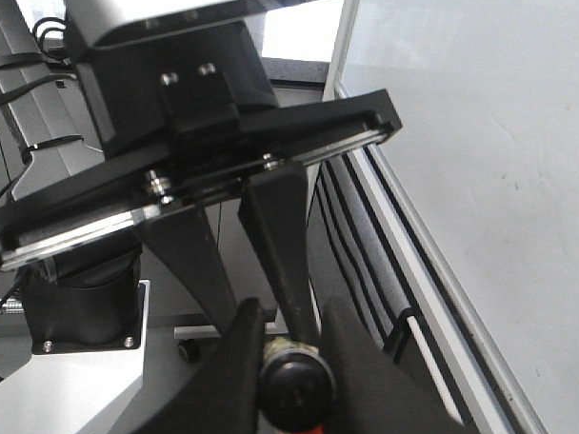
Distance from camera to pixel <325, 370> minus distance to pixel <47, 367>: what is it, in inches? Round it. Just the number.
-13
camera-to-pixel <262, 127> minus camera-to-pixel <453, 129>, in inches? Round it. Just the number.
-12
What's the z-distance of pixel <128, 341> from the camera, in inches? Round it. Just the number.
17
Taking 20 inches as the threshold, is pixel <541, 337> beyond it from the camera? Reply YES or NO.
NO
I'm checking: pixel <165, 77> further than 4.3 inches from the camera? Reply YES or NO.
YES
